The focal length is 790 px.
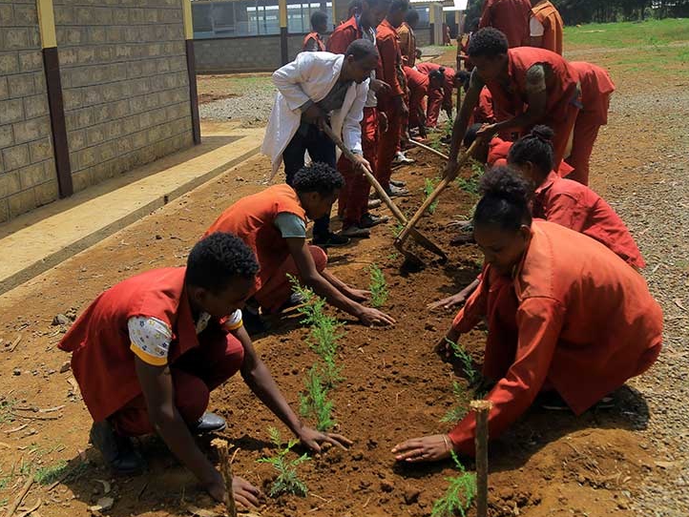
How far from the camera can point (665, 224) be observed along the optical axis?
18.9ft

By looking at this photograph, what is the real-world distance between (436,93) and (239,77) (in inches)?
562

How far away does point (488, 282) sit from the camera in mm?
3321

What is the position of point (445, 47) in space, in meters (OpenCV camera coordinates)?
(4.27, -8.97, 33.16)

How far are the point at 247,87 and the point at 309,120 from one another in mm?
14760

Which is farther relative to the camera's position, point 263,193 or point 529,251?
point 263,193

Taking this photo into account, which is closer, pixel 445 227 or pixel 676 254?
pixel 676 254

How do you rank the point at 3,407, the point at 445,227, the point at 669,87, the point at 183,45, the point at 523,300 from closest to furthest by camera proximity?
the point at 523,300
the point at 3,407
the point at 445,227
the point at 183,45
the point at 669,87

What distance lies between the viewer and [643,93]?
42.2 ft

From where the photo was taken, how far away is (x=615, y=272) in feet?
10.1

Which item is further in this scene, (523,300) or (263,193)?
(263,193)

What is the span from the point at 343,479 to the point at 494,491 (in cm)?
59

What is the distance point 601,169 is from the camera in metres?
7.73

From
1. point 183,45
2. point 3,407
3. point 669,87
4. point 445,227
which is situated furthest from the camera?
point 669,87

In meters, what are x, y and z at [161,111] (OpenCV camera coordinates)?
(-2.21, -1.79, 9.65)

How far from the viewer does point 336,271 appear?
5261 mm

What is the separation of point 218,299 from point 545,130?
8.65ft

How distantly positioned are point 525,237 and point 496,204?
0.56ft

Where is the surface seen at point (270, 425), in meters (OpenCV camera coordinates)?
(-0.31, 0.71, 3.43)

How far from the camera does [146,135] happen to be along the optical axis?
30.5ft

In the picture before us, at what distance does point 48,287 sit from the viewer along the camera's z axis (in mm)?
5597

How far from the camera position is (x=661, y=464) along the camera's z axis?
2815 mm

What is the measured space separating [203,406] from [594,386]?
153 cm
